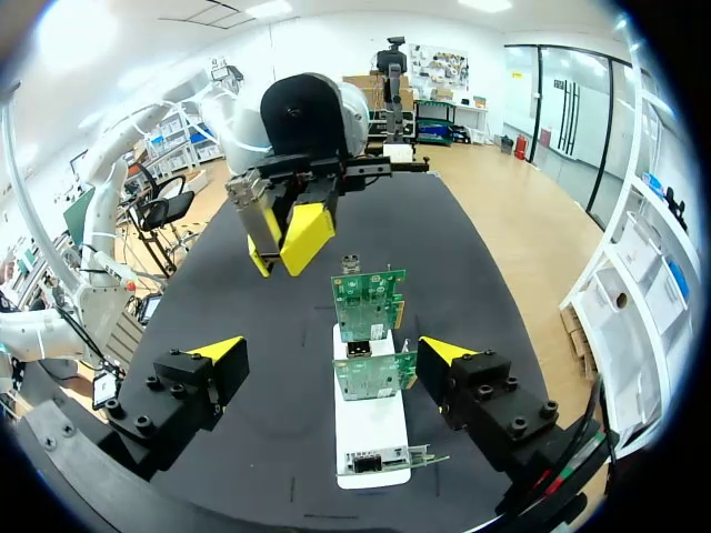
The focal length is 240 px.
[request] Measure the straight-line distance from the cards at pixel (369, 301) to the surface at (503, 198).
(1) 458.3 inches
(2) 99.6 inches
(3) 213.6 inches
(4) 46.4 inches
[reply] 2
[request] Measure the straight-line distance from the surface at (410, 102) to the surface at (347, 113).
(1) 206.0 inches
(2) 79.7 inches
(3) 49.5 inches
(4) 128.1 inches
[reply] 4
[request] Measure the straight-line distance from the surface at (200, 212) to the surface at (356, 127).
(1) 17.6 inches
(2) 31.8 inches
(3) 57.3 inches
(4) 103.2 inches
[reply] 4
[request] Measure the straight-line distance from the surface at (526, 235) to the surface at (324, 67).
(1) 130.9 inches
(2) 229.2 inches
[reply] 1
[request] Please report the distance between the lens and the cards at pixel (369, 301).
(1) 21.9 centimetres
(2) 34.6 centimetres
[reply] 1
